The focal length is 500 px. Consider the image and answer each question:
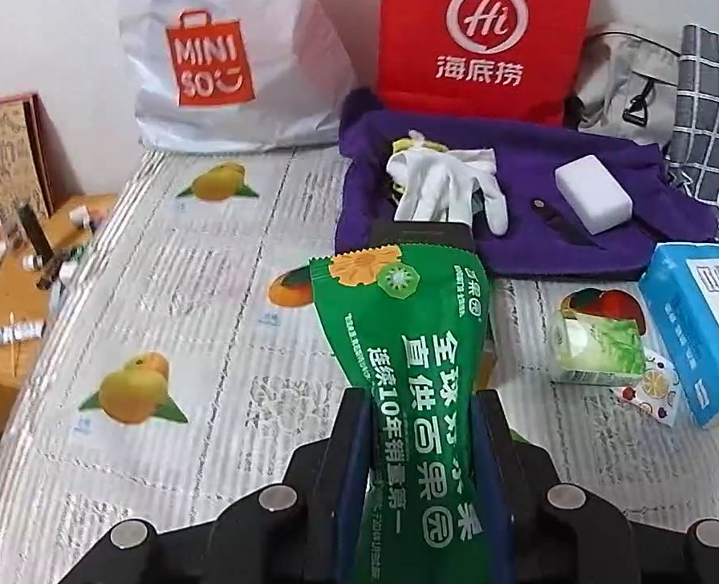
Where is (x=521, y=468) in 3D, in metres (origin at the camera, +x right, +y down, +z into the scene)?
(0.029, 0.033, 0.084)

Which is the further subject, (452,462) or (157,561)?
(452,462)

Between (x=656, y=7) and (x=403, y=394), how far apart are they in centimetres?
69.5

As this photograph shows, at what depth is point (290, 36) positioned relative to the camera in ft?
1.321

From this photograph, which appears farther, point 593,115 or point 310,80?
point 593,115

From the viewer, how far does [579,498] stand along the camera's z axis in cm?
7.2

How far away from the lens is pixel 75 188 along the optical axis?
0.779 metres

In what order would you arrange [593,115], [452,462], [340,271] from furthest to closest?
1. [593,115]
2. [340,271]
3. [452,462]

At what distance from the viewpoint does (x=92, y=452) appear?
30.4 cm

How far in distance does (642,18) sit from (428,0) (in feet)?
1.106

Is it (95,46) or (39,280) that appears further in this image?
(39,280)

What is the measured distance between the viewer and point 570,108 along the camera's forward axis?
0.576m

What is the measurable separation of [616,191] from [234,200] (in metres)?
0.383

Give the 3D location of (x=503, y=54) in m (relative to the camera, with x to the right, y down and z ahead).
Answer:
(0.153, -0.261, 0.481)

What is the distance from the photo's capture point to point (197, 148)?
20.54 inches

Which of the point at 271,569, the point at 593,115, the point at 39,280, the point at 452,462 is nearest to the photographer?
the point at 271,569

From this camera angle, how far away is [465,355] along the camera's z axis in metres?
0.125

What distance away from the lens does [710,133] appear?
442 mm

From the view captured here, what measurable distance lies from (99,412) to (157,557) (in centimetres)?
30.5

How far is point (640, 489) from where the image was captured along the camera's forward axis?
28.8 centimetres

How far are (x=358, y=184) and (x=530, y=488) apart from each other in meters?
0.384

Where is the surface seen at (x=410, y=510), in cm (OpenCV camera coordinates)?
(1.1, 5.0, 10.5)

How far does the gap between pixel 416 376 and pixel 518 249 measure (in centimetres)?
30.4
